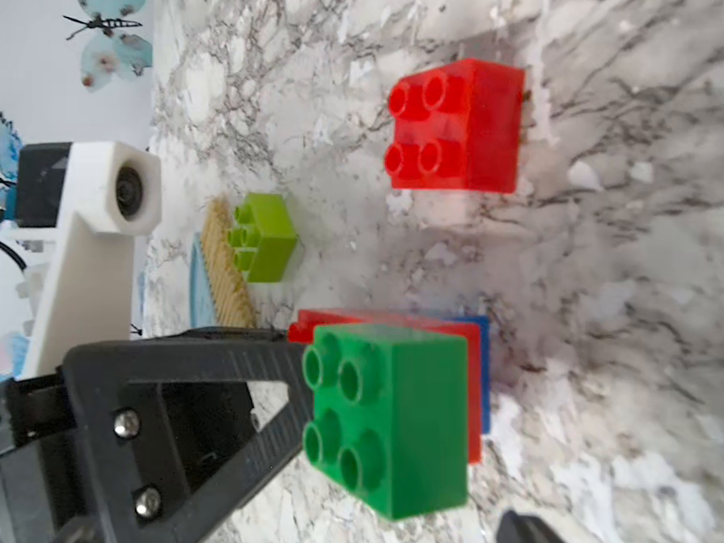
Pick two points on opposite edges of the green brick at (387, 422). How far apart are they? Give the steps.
Actual span ≈ 3.2 cm
Edge pixels: (312, 422), (467, 422)
Span in the image = 467 - 312 = 155 px
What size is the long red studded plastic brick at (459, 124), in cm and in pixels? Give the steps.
Actual span ≈ 3.5 cm
Edge pixels: (395, 122), (520, 127)
Span in the image = √((520 - 395)² + (127 - 122)²) = 125 px
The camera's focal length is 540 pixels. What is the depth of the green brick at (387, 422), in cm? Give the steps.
Depth = focal length × actual span / span in the image = 540 × 3.2 / 155 = 11.1 cm
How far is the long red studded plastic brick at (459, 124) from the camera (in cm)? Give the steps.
Depth = focal length × actual span / span in the image = 540 × 3.5 / 125 = 15.1 cm
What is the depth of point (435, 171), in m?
0.143
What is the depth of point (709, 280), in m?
0.106
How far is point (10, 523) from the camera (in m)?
0.146
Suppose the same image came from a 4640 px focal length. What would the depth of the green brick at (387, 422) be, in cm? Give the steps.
Depth = focal length × actual span / span in the image = 4640 × 3.2 / 155 = 95.8 cm
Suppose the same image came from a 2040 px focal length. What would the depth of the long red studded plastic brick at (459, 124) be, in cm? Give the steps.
Depth = focal length × actual span / span in the image = 2040 × 3.5 / 125 = 57.1 cm
